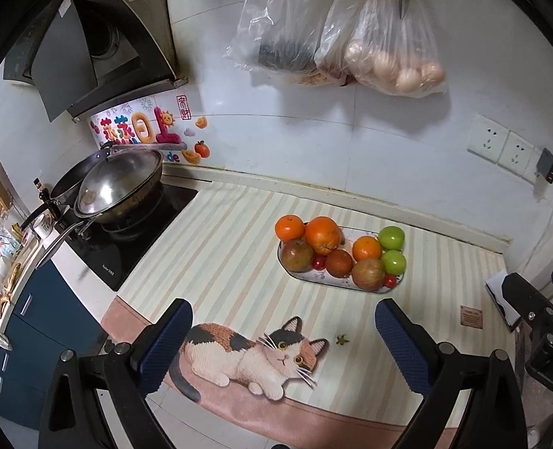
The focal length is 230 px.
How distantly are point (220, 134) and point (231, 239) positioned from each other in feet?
0.994

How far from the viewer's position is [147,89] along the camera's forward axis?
444 mm

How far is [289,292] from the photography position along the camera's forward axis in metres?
0.441

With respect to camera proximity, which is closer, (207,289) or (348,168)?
(207,289)

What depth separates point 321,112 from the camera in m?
0.449

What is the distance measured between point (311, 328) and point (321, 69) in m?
0.439

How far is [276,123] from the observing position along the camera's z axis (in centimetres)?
51.4

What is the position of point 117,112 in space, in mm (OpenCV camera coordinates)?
(-647, -463, 674)

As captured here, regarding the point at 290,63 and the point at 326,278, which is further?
the point at 326,278

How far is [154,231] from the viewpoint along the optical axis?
0.592 m

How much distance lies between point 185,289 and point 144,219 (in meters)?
0.271

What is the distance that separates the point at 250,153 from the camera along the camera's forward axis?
0.613m

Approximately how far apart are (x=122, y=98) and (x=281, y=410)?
0.863 m

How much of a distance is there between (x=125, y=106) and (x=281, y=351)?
36.99 inches

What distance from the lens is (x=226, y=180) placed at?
0.709m

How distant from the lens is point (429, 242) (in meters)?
0.489

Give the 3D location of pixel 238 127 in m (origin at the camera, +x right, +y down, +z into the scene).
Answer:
(-0.102, -0.259, 0.561)

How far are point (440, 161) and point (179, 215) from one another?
2.293 feet

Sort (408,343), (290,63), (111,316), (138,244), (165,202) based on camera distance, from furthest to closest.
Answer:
1. (165,202)
2. (138,244)
3. (111,316)
4. (290,63)
5. (408,343)

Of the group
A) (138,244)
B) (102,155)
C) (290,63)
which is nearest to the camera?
(290,63)

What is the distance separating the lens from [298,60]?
0.957 ft

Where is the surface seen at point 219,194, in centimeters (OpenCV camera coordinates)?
(-17.7, -9.3, 68.1)

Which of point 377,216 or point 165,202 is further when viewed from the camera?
point 165,202
